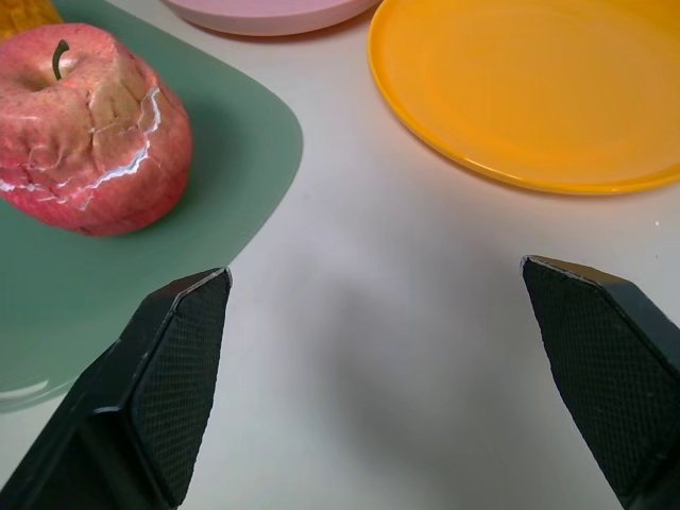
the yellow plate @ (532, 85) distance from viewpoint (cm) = 23
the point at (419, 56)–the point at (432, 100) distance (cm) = 4
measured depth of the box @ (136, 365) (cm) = box not found
